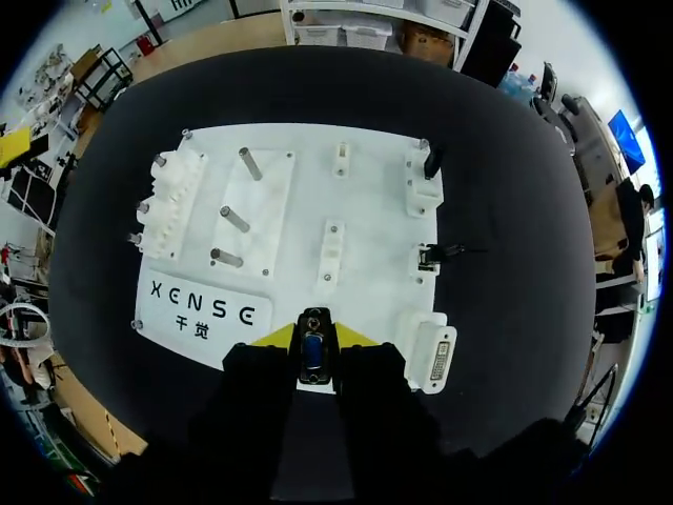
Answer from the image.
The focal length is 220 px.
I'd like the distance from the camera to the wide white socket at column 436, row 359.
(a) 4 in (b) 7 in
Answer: a
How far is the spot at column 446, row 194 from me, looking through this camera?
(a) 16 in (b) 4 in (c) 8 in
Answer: c
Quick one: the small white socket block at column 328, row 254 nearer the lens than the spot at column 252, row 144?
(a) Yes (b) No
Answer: a
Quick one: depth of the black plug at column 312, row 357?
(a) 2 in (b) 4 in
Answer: b
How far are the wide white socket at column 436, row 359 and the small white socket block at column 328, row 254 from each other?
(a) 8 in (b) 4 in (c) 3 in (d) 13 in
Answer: b
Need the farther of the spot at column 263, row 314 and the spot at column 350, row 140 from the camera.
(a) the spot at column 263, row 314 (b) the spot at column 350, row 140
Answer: b
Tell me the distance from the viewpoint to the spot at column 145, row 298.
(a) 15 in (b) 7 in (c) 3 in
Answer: b
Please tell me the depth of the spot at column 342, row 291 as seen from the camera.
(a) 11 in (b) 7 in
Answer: b
